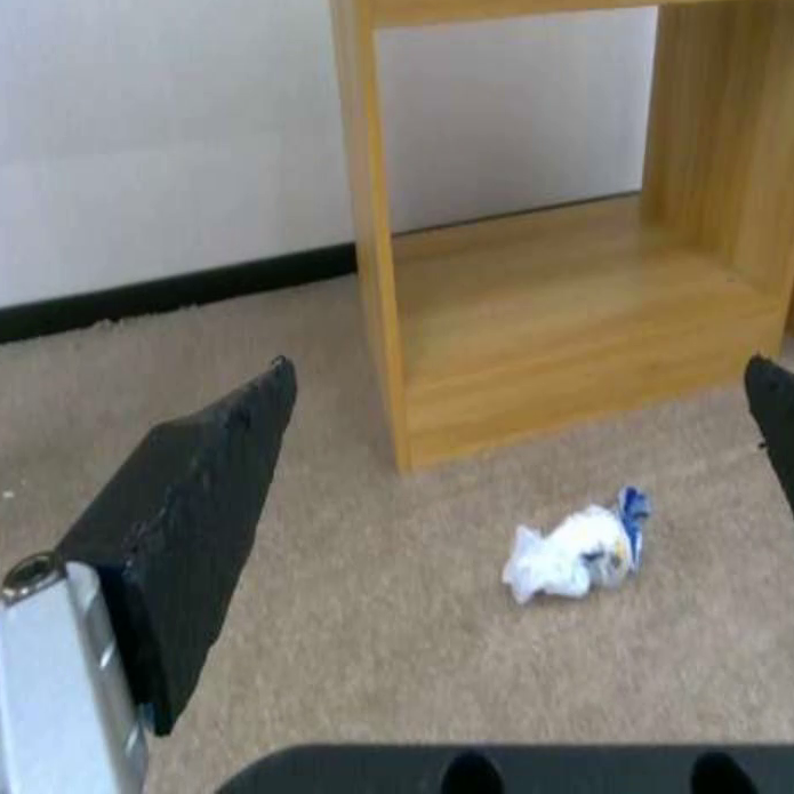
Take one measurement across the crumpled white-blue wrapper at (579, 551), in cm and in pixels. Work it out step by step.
Actual size ≈ 16.3 cm
Edge pixels: (502, 579), (642, 529)
Apparent size = √((642 - 502)² + (579 - 529)²) = 149 px
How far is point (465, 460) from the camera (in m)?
0.707
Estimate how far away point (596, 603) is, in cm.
55.7
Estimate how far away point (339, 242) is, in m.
1.061
